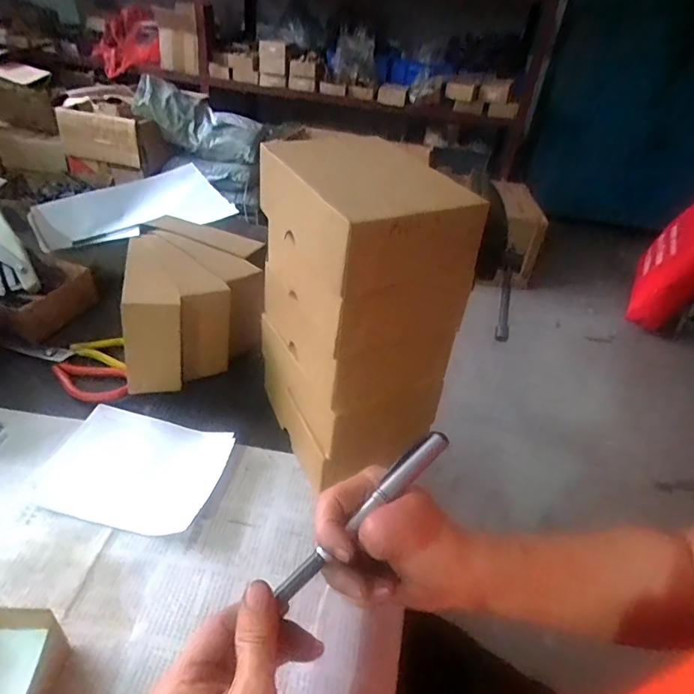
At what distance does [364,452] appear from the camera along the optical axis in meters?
0.440

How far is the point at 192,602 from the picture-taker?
39.0 centimetres

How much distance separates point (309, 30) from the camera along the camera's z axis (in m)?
2.124

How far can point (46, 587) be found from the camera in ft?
1.270

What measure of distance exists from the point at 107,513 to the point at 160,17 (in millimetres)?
2379

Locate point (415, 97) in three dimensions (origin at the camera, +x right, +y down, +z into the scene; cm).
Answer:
(29.6, -107.7, 213.3)

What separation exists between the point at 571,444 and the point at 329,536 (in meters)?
1.294

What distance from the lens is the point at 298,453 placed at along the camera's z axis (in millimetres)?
502

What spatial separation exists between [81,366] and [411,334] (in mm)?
404

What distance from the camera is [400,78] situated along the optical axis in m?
2.219

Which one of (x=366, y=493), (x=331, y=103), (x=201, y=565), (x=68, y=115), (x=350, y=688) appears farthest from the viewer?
(x=331, y=103)

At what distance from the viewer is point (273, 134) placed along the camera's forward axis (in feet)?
7.480

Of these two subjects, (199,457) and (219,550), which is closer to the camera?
(219,550)

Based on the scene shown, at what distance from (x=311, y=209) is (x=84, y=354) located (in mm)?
395

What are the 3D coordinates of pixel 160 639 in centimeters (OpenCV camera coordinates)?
(-13.8, 21.7, 36.7)

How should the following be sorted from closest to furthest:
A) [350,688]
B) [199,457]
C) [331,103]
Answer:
[350,688], [199,457], [331,103]

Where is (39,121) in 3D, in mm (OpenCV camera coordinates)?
(-1230, -903, 1973)

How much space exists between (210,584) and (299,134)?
208.8 cm

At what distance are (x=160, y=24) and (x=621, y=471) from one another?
8.046ft

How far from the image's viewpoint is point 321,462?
1.478 ft

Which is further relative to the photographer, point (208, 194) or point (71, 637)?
point (208, 194)

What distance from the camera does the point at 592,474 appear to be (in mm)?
1336
